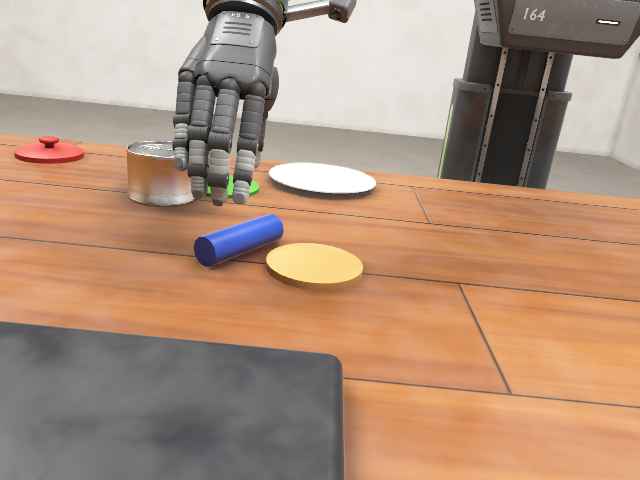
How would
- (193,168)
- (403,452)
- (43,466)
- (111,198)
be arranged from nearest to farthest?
1. (43,466)
2. (403,452)
3. (193,168)
4. (111,198)

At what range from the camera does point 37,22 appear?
5.285 m

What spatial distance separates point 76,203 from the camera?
0.514 metres

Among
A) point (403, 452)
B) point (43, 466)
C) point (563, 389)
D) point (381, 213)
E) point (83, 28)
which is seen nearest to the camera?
point (43, 466)

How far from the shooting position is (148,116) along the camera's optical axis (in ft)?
16.925

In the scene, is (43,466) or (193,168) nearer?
(43,466)

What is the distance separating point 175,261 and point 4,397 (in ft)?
0.633

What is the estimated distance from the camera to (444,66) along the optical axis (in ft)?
17.484

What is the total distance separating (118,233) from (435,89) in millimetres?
5336

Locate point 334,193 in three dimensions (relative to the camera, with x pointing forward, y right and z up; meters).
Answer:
(0.629, 0.017, 0.054)

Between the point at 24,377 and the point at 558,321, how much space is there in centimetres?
33.4

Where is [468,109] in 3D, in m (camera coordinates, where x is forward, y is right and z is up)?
(1.092, 0.297, 0.261)

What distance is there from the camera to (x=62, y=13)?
5249mm

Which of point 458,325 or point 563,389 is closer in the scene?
point 563,389

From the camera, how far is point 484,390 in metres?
0.301

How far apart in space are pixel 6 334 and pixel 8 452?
0.088 metres

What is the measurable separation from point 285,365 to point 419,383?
7.9cm

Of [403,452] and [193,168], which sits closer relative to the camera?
[403,452]

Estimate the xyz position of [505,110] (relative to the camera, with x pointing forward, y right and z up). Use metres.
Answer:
(1.089, 0.370, 0.258)

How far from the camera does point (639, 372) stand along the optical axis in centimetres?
33.5

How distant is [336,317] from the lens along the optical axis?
361 mm

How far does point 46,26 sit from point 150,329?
5.980m

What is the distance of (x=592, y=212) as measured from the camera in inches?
26.06
